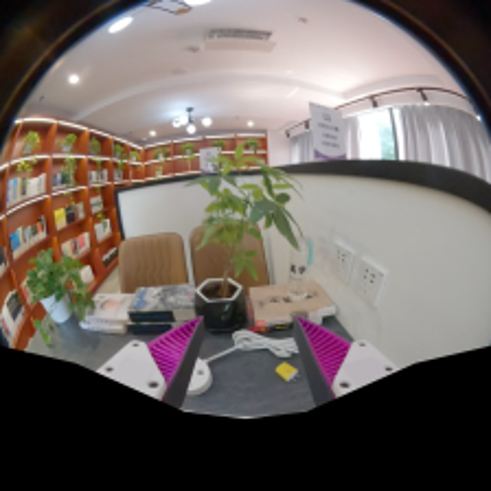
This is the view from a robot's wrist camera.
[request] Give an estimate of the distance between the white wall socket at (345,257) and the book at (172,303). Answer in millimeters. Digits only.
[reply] 480
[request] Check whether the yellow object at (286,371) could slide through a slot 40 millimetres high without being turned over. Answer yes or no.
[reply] yes
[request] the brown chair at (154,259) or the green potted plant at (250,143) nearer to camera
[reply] brown chair
